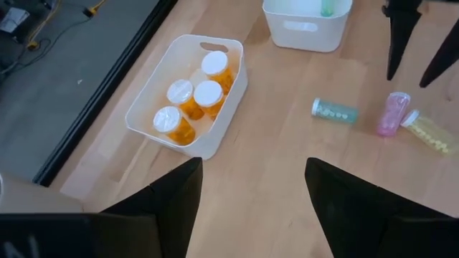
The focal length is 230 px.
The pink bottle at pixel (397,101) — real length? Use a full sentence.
Taking its longest dimension, the pink bottle at pixel (397,101) measures about 6.6cm.
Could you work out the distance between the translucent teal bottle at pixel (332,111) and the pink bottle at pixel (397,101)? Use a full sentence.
In the real scene, the translucent teal bottle at pixel (332,111) and the pink bottle at pixel (397,101) are separated by 8.8cm, point to point.
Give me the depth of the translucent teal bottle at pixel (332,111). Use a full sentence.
The distance from the camera to the translucent teal bottle at pixel (332,111) is 35.8cm.
